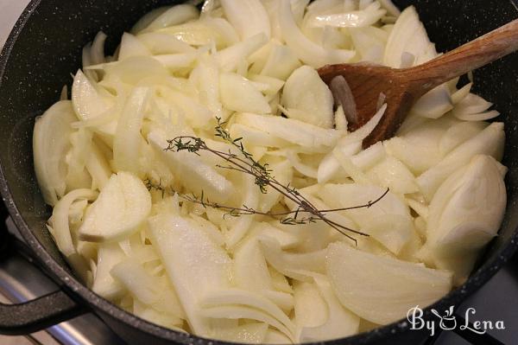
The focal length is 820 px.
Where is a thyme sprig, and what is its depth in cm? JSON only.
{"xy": [261, 182], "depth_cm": 42.1}
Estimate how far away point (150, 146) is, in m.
0.440
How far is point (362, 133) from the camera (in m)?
0.462
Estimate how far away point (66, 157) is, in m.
0.444
